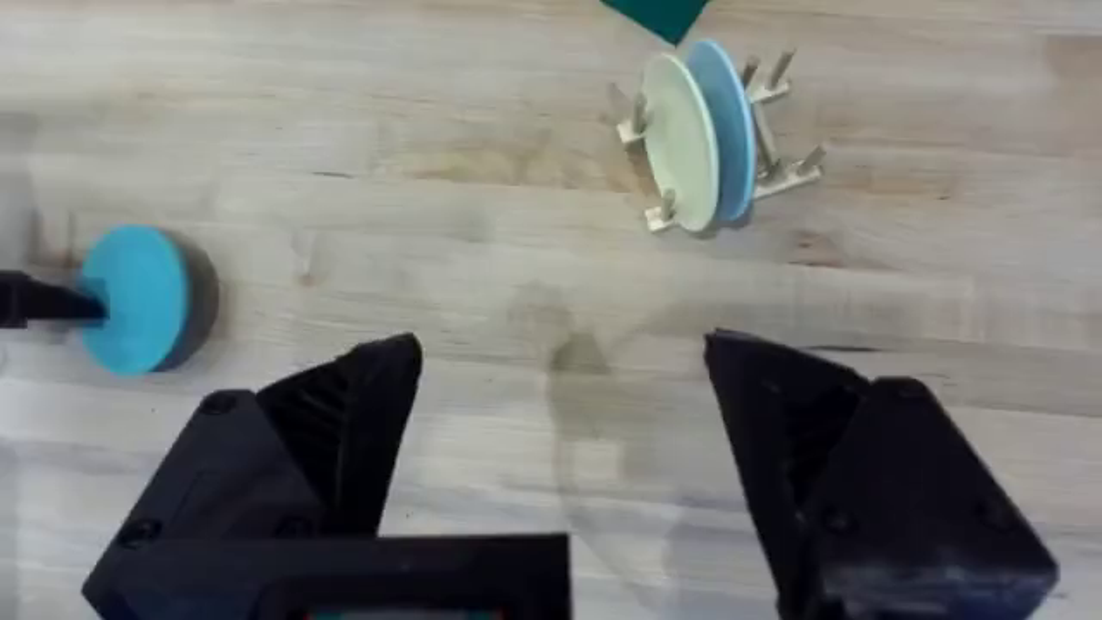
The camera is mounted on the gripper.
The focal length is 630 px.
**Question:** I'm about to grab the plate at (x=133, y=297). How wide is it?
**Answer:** 9.0 cm.

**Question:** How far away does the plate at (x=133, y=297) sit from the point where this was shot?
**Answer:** 48.7 cm.

